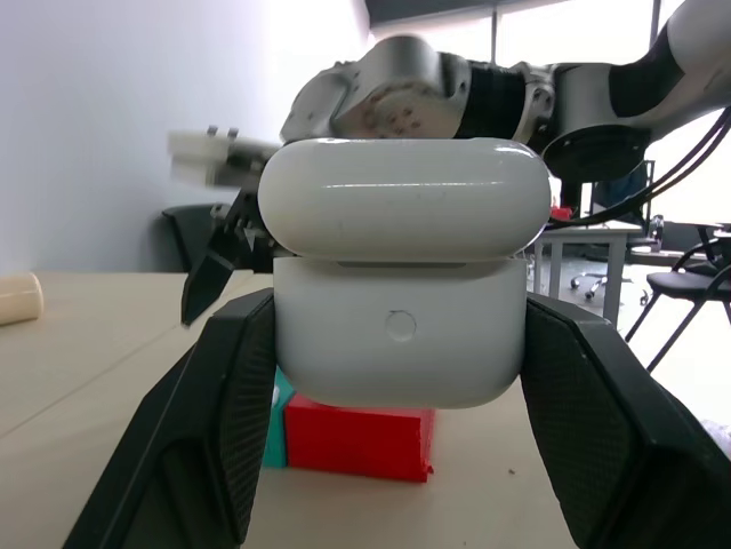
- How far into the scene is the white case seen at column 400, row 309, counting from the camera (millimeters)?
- Close to 85 millimeters.
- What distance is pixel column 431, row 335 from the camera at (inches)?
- Approximately 3.3 inches.
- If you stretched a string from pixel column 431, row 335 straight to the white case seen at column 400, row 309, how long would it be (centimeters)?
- Estimated: 0.8 centimeters.
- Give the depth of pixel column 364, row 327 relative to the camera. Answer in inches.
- Estimated at 3.3 inches.
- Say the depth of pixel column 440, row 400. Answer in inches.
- The depth is 3.4 inches.
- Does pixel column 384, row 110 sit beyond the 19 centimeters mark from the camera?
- Yes
